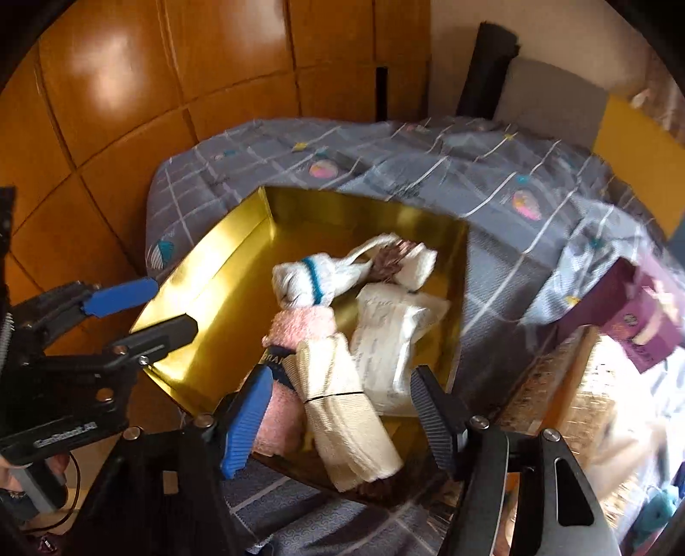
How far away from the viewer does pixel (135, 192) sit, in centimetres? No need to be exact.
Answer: about 60 centimetres
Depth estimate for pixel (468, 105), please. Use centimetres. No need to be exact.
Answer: about 81 centimetres
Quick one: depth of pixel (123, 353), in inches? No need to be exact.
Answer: about 3 inches
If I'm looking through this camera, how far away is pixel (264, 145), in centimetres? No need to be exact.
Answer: about 58 centimetres
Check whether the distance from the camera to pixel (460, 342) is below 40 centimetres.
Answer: yes
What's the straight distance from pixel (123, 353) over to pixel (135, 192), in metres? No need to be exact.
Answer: about 0.81 metres
